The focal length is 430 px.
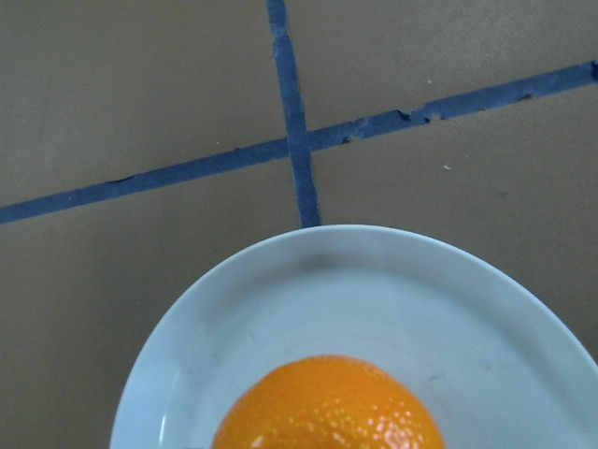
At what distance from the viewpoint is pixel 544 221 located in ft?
0.550

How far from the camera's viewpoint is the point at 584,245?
6.38 inches

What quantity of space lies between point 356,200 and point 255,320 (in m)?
0.068

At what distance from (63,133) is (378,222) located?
0.182 meters

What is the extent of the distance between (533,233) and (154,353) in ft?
0.527

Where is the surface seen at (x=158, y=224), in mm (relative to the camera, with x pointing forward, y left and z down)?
(213, 70, 0)

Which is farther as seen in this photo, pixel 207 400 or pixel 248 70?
pixel 248 70

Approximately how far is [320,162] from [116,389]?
0.464ft

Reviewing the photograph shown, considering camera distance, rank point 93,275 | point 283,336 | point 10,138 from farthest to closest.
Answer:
point 10,138, point 93,275, point 283,336

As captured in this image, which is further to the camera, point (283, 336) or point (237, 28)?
point (237, 28)

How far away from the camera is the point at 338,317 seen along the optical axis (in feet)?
0.580

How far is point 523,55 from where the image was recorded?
18.4cm

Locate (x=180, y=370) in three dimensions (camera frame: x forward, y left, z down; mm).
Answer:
(186, 51, 63)

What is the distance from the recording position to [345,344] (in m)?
0.174

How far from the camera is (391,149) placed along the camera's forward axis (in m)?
0.190

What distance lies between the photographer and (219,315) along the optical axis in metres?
0.185

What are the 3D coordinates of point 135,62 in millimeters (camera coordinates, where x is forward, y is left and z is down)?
(237, 91, -88)

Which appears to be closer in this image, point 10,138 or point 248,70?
point 248,70

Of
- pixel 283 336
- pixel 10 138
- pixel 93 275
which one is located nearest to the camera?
pixel 283 336

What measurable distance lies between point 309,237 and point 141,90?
13.2 centimetres

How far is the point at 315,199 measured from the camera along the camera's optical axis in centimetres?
19.4

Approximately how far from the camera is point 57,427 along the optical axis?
204 mm

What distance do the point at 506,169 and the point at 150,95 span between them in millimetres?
178
